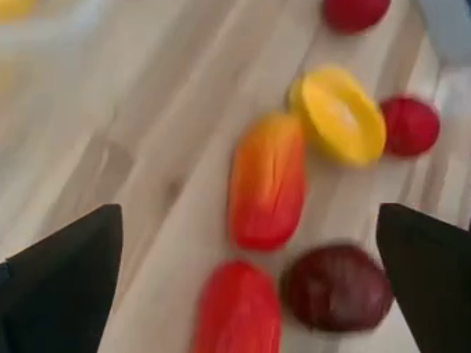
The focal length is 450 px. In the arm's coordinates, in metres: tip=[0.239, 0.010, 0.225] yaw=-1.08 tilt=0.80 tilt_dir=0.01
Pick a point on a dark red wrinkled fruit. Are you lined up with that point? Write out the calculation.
Dark red wrinkled fruit: at (334, 282)
Where the gripper would land, going straight down: (82, 278)
Offset right in the image ≈ 0.175 m
Offset up in the image ≈ -0.002 m
Image right, in the arm's axes = (cos(yaw), sin(yaw)) = (cos(-1.08), sin(-1.08)) = (0.471, -0.882)
Image up, in the arm's axes = (-sin(yaw), cos(yaw)) = (0.882, 0.471)
Move = offset right × image right + offset up × image up = 0.175 × (0.471, -0.882) + (-0.002) × (0.882, 0.471) = (0.081, -0.155) m
New position = tip + move = (0.239, 0.010) + (0.081, -0.155) = (0.320, -0.145) m
Length of the move = √(0.081² + (-0.155)²) = 0.175 m
Lined up (within 0.02 m)? 0.175 ≥ 0.02, so no
